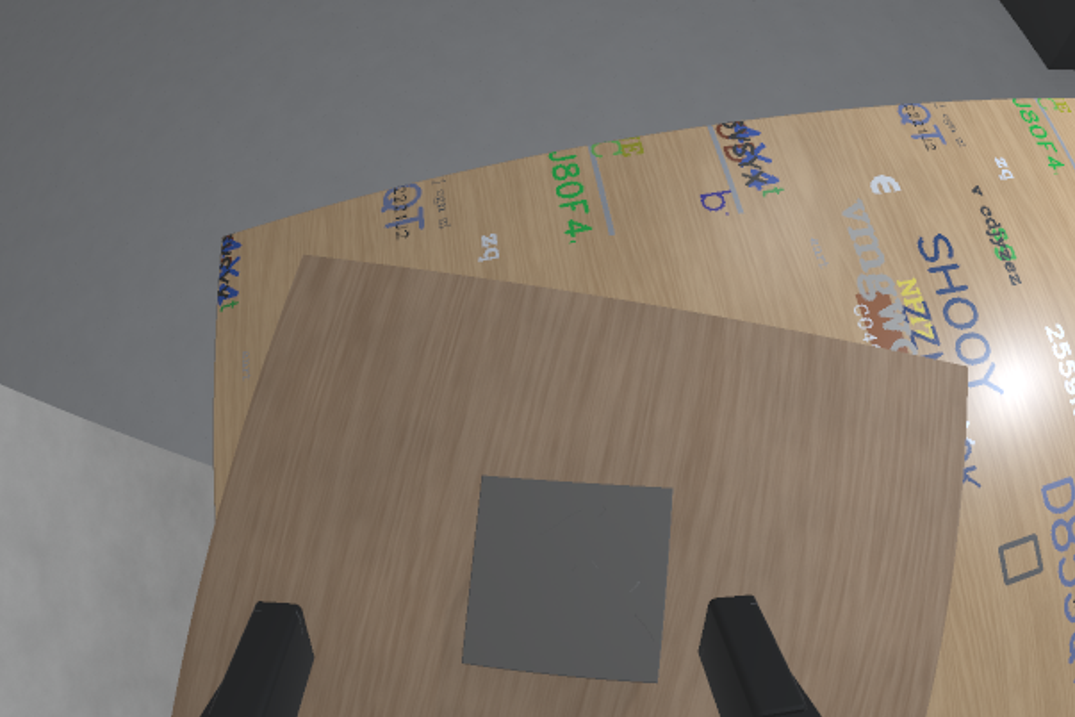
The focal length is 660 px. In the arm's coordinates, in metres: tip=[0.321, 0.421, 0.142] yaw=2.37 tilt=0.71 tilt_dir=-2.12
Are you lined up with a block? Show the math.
Block: pixel (569, 578)
Where the gripper would land, going straight down: (560, 614)
Offset right in the picture ≈ 0.003 m
Offset up in the picture ≈ 0.011 m
Picture right, in the arm's axes = (cos(yaw), sin(yaw)) = (cos(2.37), sin(2.37)) = (-0.717, 0.697)
Picture up, in the arm's axes = (-sin(yaw), cos(yaw)) = (-0.697, -0.717)
Move = offset right * picture right + offset up * picture up = 0.003 * (-0.717, 0.697) + 0.011 * (-0.697, -0.717) = (-0.010, -0.006) m
New position = tip + move = (0.321, 0.421) + (-0.010, -0.006) = (0.311, 0.415) m
Length of the move = sqrt((-0.010)^2 + (-0.006)^2) = 0.012 m
Lined up (within 0.02 m)? 0.012 < 0.02, so yes
